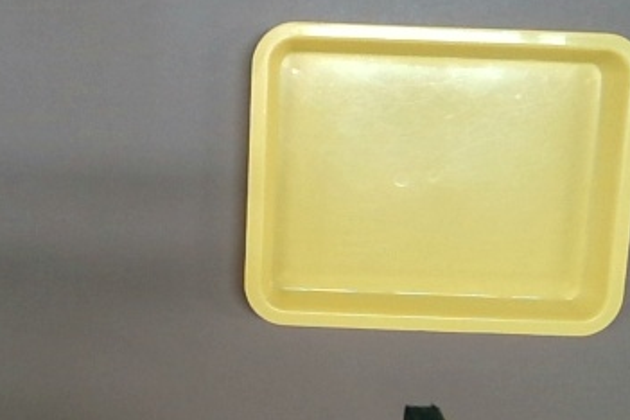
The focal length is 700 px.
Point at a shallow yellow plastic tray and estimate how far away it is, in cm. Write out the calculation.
Position in the image: (444, 173)
Edge pixels: (440, 329), (450, 29)
Span in pixels = √((450 − 440)² + (329 − 29)²) = 300 px
Physical span ≈ 26.2 cm
Distance = focal length × physical span ÷ span in pixels = 700 × 26.2 ÷ 300 = 61.1 cm
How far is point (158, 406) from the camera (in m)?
0.657
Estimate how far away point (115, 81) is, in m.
0.619
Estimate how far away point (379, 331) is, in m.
0.643
